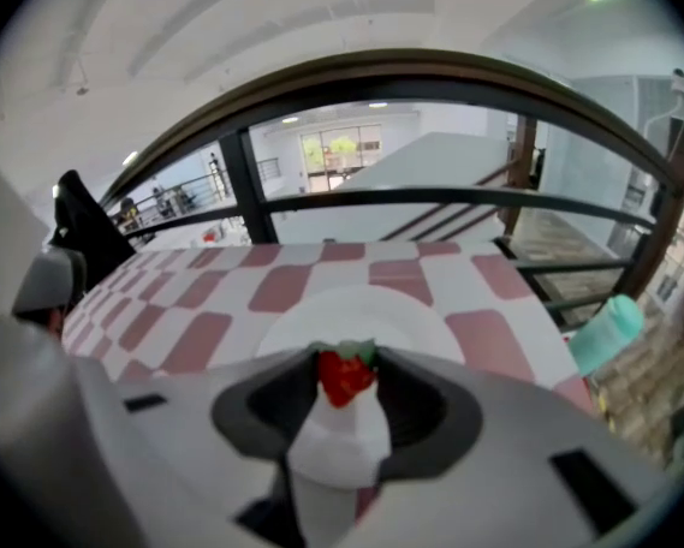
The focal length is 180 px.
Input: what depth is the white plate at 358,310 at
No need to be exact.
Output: 6 inches
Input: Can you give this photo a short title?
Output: Gripper Over a Checkered Table
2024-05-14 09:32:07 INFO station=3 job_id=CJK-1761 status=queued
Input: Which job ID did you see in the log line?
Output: The job ID is CJK-1761.
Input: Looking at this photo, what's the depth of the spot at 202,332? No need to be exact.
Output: 7 inches
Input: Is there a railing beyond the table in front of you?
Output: Yes, there is a dark railing beyond the table.
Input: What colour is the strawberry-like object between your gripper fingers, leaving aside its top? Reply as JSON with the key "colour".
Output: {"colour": "red"}
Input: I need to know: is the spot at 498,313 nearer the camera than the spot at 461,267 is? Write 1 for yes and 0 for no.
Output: 1
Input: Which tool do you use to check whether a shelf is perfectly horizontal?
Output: A spirit level
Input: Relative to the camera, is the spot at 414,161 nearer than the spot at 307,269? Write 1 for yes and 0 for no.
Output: 0
